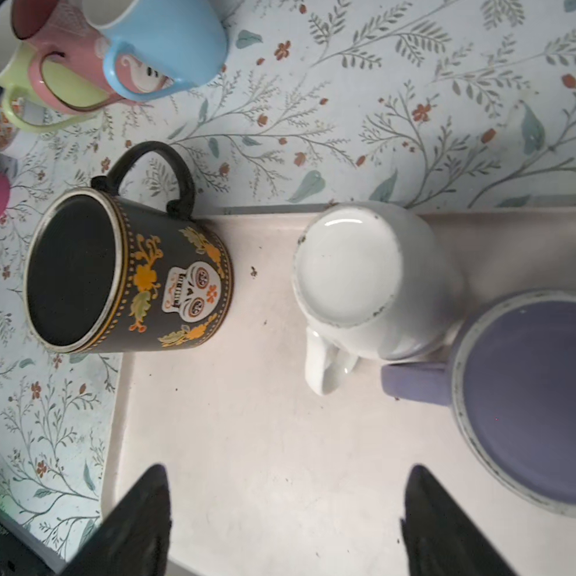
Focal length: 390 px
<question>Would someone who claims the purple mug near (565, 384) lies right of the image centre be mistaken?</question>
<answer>no</answer>
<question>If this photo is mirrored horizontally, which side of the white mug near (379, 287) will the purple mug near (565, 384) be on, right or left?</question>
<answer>left</answer>
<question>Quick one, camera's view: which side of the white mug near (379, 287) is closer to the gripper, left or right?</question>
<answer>left</answer>
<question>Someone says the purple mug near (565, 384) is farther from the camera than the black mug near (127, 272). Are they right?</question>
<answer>no</answer>
